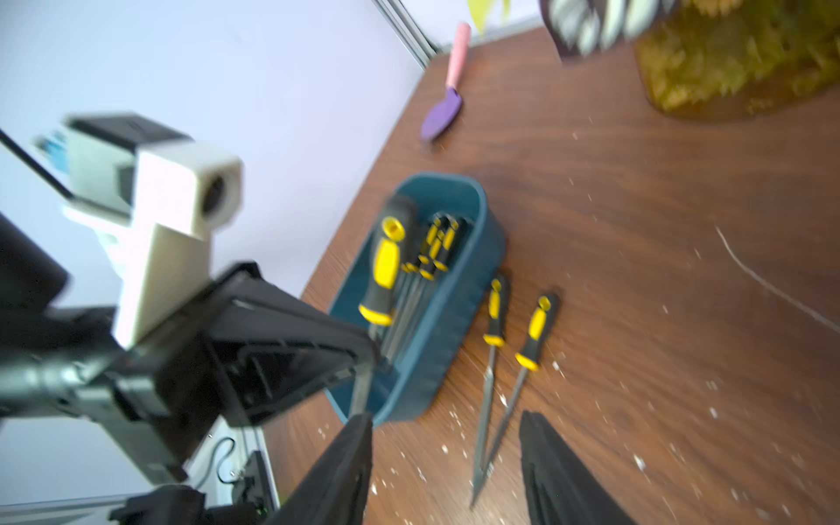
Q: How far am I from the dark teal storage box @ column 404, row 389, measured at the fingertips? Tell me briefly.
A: Approximately 16.3 cm.
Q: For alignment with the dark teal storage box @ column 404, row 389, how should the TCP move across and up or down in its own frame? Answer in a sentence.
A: You'd move 2.8 cm left and 11.1 cm down.
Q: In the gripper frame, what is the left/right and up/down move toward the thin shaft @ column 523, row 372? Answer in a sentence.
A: Move the gripper 7.3 cm right and 10.1 cm down.
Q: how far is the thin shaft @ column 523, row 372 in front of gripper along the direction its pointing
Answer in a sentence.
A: It's 12.5 cm.
